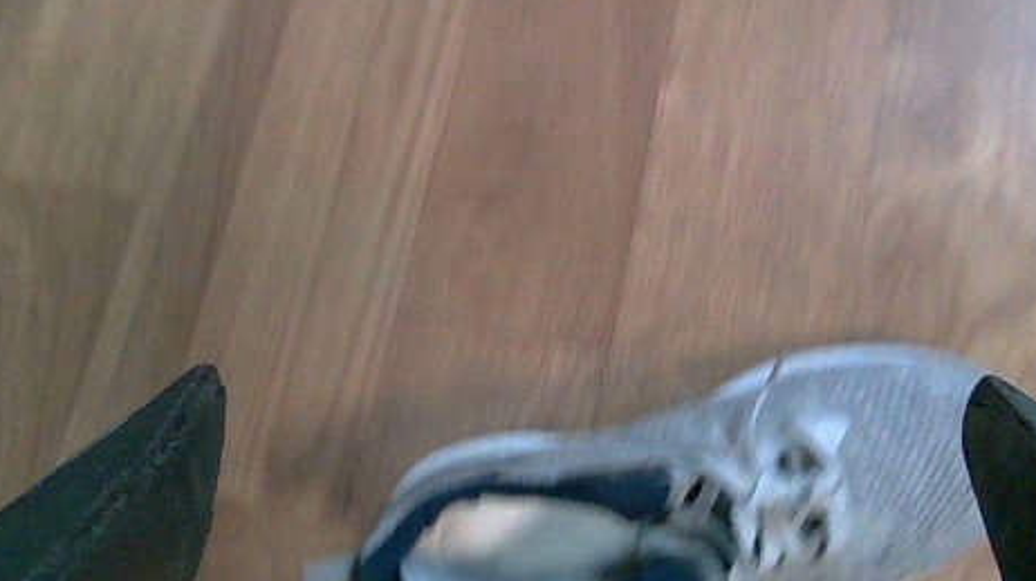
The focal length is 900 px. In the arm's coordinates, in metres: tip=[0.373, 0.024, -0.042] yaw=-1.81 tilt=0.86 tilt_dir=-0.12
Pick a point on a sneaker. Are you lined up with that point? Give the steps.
Sneaker: pixel (803, 492)
Going straight down, the gripper lands at: (633, 474)
Error right in the image ≈ 0.066 m
Error up in the image ≈ -0.006 m
Image right, in the arm's axes = (cos(yaw), sin(yaw)) = (cos(-1.81), sin(-1.81)) = (-0.237, -0.972)
Image up, in the arm's axes = (-sin(yaw), cos(yaw)) = (0.972, -0.237)
Move = error right · image right + error up · image up = 0.066 · (-0.237, -0.972) + (-0.006) · (0.972, -0.237) = (-0.021, -0.063) m
Goal = tip + move = (0.373, 0.024) + (-0.021, -0.063) = (0.352, -0.039) m
Length of the move = √((-0.021)² + (-0.063)²) = 0.066 m
Lined up (within 0.02 m)? 0.066 ≥ 0.02, so no
